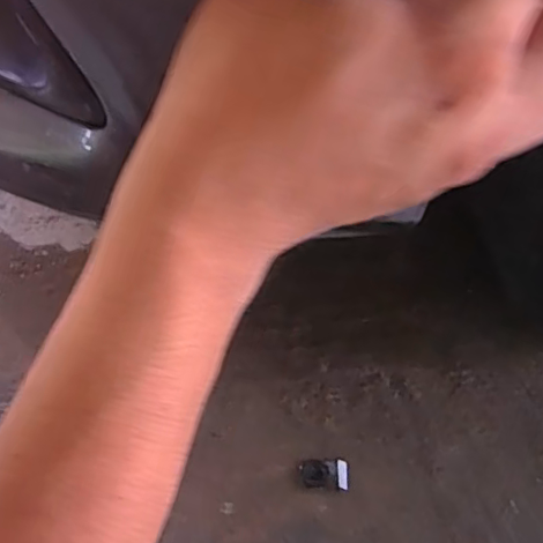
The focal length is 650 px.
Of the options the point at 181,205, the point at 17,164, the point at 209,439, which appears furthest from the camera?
the point at 209,439

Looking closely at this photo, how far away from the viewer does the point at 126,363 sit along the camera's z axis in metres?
0.172

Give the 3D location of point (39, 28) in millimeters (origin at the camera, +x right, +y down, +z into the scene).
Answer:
(-104, -107, 305)

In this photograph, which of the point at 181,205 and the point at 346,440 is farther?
the point at 346,440

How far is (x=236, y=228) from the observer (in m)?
0.179

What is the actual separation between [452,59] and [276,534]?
18.61 inches

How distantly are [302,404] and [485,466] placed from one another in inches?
6.88

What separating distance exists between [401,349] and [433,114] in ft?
1.593

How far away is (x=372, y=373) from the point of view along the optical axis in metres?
0.620

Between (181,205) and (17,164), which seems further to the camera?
(17,164)

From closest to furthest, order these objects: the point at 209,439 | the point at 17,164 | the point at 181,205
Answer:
the point at 181,205, the point at 17,164, the point at 209,439

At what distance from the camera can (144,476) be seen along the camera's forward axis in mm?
180

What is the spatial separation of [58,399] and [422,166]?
11.7 cm

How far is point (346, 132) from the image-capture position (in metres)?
0.169

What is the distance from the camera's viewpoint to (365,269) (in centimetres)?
68.5

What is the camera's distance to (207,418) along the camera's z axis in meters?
0.587

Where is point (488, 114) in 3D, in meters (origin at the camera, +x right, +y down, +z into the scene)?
(0.054, -0.038, 0.176)

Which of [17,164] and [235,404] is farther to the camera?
[235,404]

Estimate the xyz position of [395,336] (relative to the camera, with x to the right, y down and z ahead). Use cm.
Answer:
(12.0, 6.6, 64.1)

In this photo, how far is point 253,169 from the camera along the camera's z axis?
0.172m

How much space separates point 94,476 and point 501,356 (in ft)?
1.767

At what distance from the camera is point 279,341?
2.069 ft

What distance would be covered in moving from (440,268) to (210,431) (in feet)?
0.939
